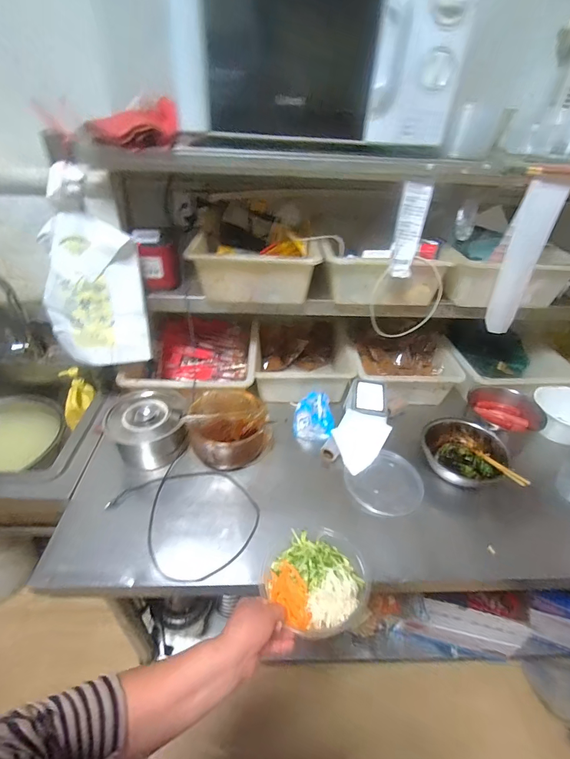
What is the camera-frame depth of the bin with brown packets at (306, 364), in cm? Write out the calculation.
Edges: (256, 374), (357, 374)
Actual size parallel to the image plane ~ 29.8 cm
Size in the image = 357 - 256 = 101 px
Focal length ~ 360 px
Depth = focal length * actual size / size in the image = 360 * 29.8 / 101 = 106.2 cm
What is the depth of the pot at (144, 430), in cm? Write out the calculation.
Edges: (103, 431), (187, 431)
Actual size parallel to the image plane ~ 19.1 cm
Size in the image = 187 - 103 = 84 px
Depth = focal length * actual size / size in the image = 360 * 19.1 / 84 = 81.9 cm
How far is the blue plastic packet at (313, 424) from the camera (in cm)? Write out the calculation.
Edges: (312, 391), (312, 448)
Actual size parallel to the image plane ~ 14.3 cm
Size in the image = 448 - 391 = 57 px
Depth = focal length * actual size / size in the image = 360 * 14.3 / 57 = 90.3 cm
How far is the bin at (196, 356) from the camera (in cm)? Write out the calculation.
Edges: (118, 369), (255, 378)
Actual size parallel to the image plane ~ 38.7 cm
Size in the image = sqrt((255 - 118)**2 + (378 - 369)**2) = 137 px
Depth = focal length * actual size / size in the image = 360 * 38.7 / 137 = 101.7 cm
